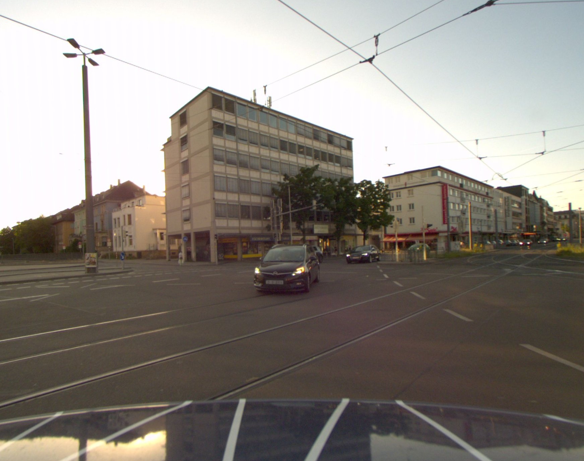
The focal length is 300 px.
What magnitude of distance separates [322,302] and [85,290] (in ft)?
32.8

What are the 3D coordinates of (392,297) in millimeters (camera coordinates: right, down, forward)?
(2903, 2033, 9690)

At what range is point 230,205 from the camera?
3476cm

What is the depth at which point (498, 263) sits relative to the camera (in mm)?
22293

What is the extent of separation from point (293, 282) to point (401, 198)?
62.2 m

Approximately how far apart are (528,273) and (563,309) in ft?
31.0

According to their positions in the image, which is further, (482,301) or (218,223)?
(218,223)

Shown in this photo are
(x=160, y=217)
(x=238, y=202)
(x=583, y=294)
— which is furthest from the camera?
(x=160, y=217)

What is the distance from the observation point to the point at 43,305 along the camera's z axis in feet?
27.8

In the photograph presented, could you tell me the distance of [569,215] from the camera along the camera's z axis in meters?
50.7

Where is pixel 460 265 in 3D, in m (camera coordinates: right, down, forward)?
(10.41, 2.27, 21.39)

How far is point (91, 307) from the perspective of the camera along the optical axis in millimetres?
8193

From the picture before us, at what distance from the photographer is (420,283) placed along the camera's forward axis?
42.4 ft

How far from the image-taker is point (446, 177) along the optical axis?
217ft

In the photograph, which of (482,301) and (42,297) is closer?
(482,301)

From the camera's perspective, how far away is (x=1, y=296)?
10.2 m

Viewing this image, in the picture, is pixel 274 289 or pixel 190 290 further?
pixel 190 290

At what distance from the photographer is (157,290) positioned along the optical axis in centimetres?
1128

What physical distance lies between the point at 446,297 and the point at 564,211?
64906 millimetres

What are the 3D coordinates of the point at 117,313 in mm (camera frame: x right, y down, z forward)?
(-4718, 2216, 7433)

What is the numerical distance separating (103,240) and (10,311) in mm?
62324

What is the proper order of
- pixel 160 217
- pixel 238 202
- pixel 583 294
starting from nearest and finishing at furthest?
1. pixel 583 294
2. pixel 238 202
3. pixel 160 217

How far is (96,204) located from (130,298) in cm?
7006
